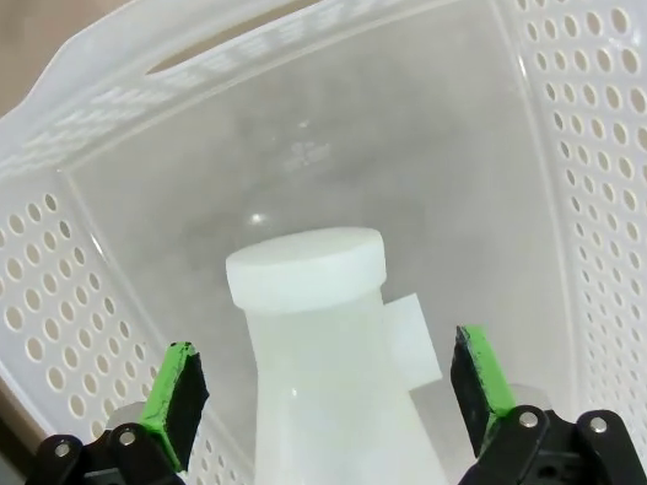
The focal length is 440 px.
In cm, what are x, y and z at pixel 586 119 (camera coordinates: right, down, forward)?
(9.4, -4.4, 13.5)

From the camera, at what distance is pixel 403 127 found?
0.534ft

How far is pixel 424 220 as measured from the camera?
0.176m

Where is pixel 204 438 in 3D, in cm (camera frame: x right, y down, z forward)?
(-5.7, 9.4, 19.3)

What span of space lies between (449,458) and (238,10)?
24.0 cm

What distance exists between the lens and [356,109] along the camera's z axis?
0.160 meters

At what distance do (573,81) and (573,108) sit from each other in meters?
0.011

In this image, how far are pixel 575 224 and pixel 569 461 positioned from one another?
0.399ft

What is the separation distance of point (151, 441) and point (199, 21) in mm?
92

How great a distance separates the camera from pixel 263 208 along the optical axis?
0.170 metres

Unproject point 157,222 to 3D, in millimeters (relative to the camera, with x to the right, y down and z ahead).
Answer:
(-66, -8, 168)

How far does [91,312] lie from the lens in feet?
0.499

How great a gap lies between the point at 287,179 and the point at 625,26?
12.9 centimetres

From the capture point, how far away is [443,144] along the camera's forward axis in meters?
0.166

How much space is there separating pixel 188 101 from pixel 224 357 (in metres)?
0.110

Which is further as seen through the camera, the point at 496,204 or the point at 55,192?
the point at 496,204

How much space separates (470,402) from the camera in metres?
0.112

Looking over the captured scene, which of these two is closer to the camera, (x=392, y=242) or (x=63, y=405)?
(x=63, y=405)

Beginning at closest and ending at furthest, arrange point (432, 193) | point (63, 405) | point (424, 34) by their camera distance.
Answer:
point (63, 405), point (424, 34), point (432, 193)

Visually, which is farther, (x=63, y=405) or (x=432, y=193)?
(x=432, y=193)

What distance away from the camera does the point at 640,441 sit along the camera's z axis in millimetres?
159

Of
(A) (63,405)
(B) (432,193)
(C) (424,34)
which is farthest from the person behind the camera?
(B) (432,193)

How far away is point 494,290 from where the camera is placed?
0.190 meters
